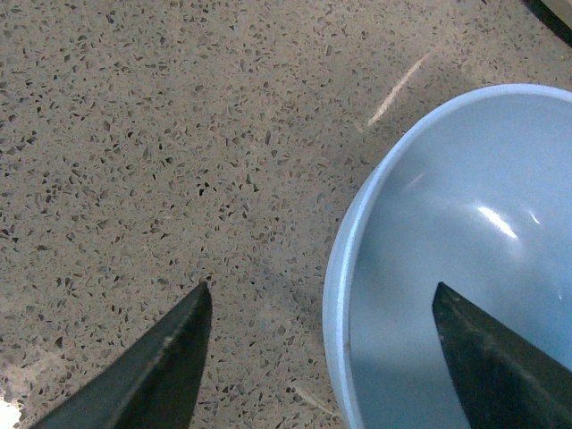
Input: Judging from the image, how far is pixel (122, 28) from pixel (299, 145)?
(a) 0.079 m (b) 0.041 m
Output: (a)
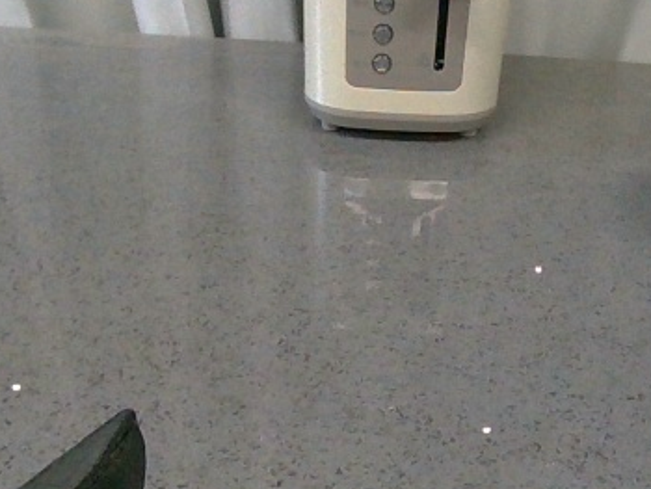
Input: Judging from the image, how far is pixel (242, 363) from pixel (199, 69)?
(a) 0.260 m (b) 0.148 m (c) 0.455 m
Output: (c)
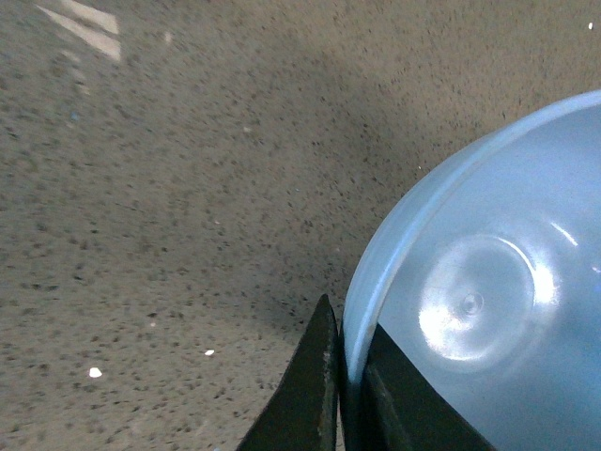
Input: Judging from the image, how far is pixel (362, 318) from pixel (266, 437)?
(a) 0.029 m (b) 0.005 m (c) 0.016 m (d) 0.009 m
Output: (a)
